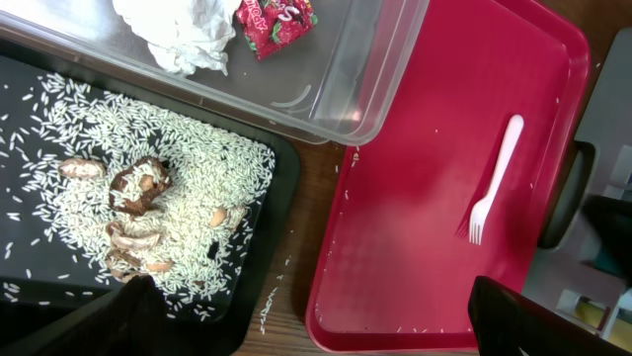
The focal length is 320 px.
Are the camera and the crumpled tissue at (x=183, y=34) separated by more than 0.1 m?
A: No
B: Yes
B
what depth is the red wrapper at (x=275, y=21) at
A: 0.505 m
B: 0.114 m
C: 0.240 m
C
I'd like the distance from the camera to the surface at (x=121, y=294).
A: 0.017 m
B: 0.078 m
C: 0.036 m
B
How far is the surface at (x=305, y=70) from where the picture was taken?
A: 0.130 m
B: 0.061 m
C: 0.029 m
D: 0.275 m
D
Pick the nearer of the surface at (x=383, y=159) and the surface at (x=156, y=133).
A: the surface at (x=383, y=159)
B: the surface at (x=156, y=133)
B
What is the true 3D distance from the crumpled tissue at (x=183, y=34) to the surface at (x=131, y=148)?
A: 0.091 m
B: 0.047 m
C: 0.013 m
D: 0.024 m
A
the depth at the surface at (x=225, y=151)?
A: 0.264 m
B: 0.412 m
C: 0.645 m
A
